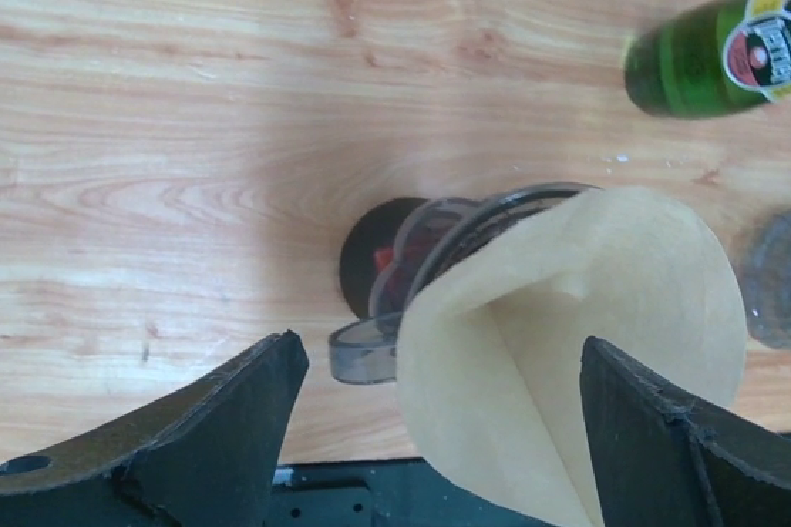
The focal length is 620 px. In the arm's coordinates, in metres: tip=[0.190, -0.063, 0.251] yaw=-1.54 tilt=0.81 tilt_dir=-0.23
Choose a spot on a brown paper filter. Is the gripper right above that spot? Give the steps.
Brown paper filter: pixel (608, 268)
Spot straight below the gripper: (409, 322)
Gap right in the image ≈ 0.070 m
Gap up in the image ≈ 0.014 m
Image right, in the arm's axes = (cos(yaw), sin(yaw)) = (cos(-1.54), sin(-1.54)) = (0.031, -1.000)
Image up, in the arm's axes = (-sin(yaw), cos(yaw)) = (1.000, 0.031)
Move = gap right × image right + gap up × image up = 0.070 × (0.031, -1.000) + 0.014 × (1.000, 0.031) = (0.016, -0.070) m
Goal = tip + move = (0.190, -0.063) + (0.016, -0.070) = (0.206, -0.133) m
Distance to move = √(0.016² + (-0.070)²) = 0.072 m
Lined up (within 0.02 m)? 0.072 ≥ 0.02, so no
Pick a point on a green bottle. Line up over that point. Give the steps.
Green bottle: pixel (750, 46)
Spot straight below the gripper: (409, 322)
Gap right in the image ≈ 0.203 m
Gap up in the image ≈ 0.118 m
Image right, in the arm's axes = (cos(yaw), sin(yaw)) = (cos(-1.54), sin(-1.54)) = (0.031, -1.000)
Image up, in the arm's axes = (-sin(yaw), cos(yaw)) = (1.000, 0.031)
Move = gap right × image right + gap up × image up = 0.203 × (0.031, -1.000) + 0.118 × (1.000, 0.031) = (0.124, -0.199) m
Goal = tip + move = (0.190, -0.063) + (0.124, -0.199) = (0.314, -0.262) m
Distance to move = √(0.124² + (-0.199)²) = 0.234 m
Lined up before moving (within 0.02 m)? 0.234 ≥ 0.02, so no
